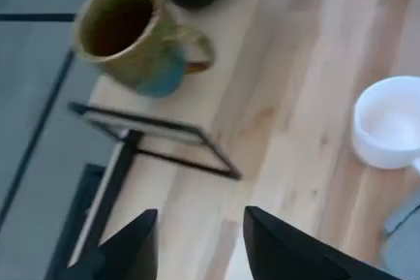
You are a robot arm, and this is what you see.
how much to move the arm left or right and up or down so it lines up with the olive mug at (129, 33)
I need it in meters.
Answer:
0.057 to the left, then 0.076 up
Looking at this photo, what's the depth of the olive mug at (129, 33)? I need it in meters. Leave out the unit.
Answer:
0.344
